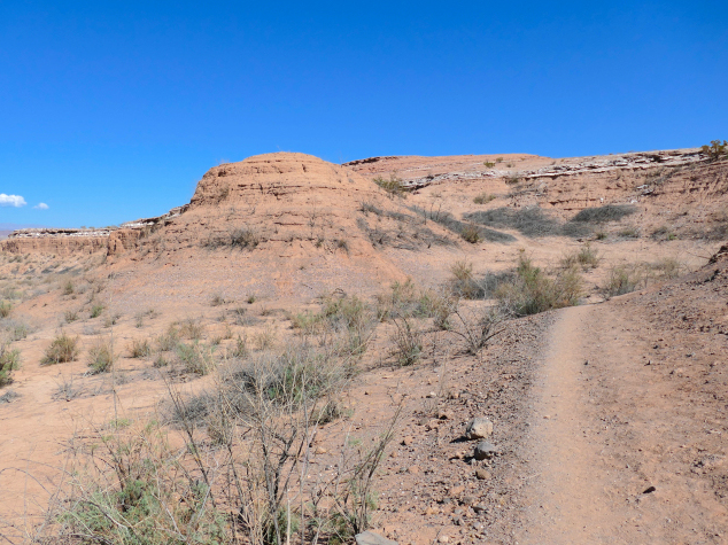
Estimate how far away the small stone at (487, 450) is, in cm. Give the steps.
Endpoints: (474, 450), (497, 450)
Real size: about 17.8 cm
Apparent size = 497 - 474 = 23 px
Focal length: about 440 px
Depth = focal length * real size / apparent size = 440 * 17.8 / 23 = 340.5 cm
